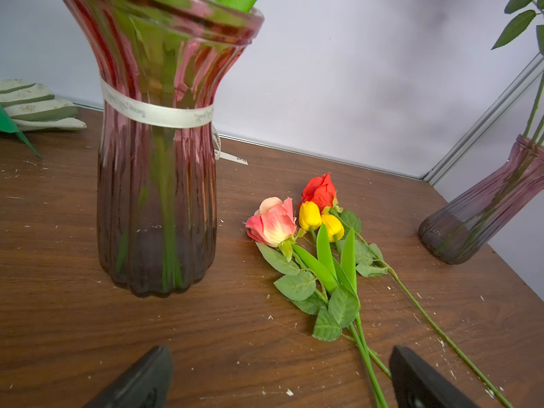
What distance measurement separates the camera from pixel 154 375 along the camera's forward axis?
0.238 ft

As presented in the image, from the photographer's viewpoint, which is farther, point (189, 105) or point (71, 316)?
point (71, 316)

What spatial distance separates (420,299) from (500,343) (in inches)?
5.74

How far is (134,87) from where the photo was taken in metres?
0.119

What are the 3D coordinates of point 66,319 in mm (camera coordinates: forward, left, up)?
(184, 167, -88)

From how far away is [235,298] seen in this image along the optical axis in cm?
24.5

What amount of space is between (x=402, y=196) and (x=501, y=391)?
0.398 m

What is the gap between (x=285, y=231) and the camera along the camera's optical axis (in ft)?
0.939

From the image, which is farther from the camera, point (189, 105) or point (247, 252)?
point (247, 252)

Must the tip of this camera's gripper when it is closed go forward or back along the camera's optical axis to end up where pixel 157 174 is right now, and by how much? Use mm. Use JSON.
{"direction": "forward", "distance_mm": 58}

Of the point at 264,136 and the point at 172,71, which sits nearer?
the point at 172,71

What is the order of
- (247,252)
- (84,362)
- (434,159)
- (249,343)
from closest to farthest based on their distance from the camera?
(84,362)
(249,343)
(247,252)
(434,159)

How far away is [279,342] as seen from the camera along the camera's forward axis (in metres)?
0.227

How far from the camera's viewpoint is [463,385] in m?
0.263

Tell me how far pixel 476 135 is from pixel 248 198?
28.85 inches

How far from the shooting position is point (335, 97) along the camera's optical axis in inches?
20.23

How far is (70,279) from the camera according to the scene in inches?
8.14

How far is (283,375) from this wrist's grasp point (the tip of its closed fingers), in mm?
149

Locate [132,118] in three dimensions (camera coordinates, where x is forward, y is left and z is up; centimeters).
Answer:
(12.7, 7.4, 4.2)

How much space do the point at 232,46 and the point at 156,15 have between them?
0.102ft

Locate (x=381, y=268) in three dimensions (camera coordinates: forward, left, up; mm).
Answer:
(338, -167, -93)

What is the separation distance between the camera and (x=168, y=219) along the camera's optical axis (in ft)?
0.555

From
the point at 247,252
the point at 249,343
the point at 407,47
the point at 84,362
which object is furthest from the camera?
the point at 407,47

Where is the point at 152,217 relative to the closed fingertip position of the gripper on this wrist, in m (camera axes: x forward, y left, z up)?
(0.074, 0.088, 0.048)

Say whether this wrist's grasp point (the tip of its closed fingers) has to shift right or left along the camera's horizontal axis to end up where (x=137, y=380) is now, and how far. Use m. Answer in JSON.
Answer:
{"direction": "left", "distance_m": 0.043}

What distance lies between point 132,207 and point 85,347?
0.114 metres

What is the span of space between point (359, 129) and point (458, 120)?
30.1 cm
